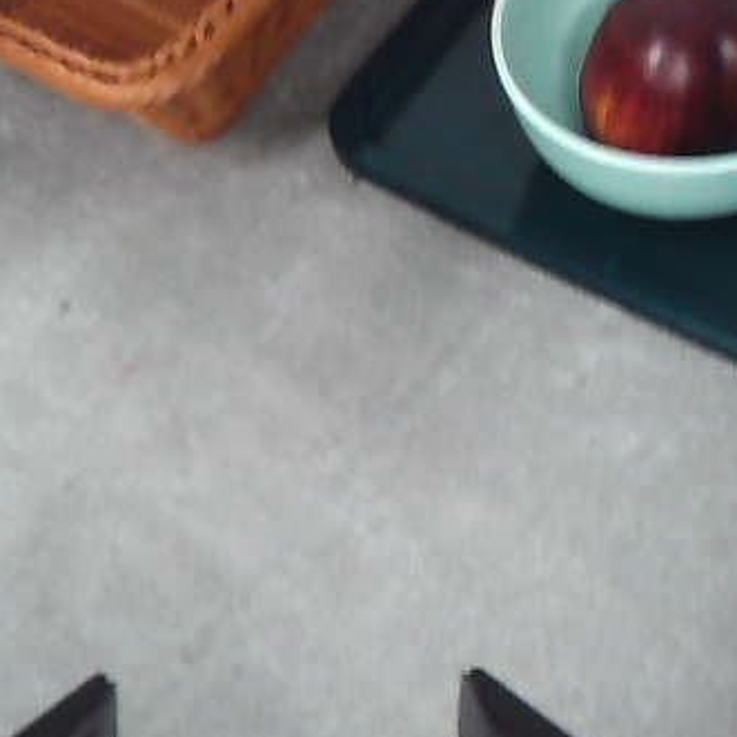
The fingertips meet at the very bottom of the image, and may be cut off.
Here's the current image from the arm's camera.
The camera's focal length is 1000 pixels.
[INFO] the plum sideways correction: right: 115 millimeters
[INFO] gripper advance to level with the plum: 211 millimeters
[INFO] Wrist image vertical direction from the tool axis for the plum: up
